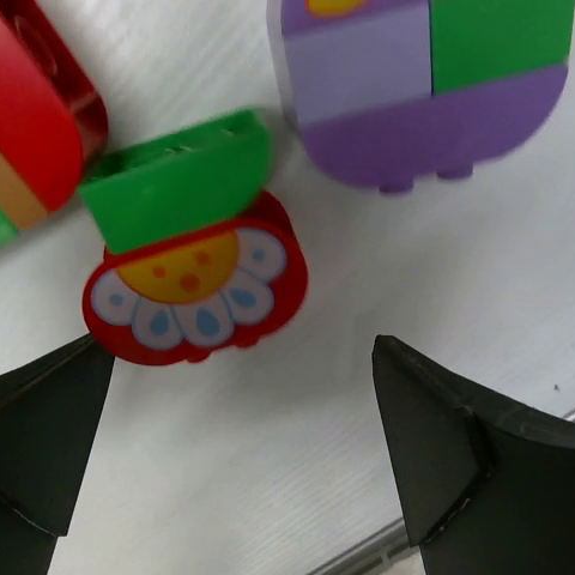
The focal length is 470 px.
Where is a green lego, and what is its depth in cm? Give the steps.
Position in the image: (182, 182)
Edges: (91, 212), (271, 153)
Span in the image = √((271 - 91)² + (212 - 153)²) = 189 px
Physical span ≈ 4.6 cm
Distance = focal length × physical span / span in the image = 470 × 4.6 / 189 = 11.4 cm
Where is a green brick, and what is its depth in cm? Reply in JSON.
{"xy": [485, 41], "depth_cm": 10.4}
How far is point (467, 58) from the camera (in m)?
0.10
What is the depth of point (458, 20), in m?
0.10
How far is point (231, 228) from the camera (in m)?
0.12
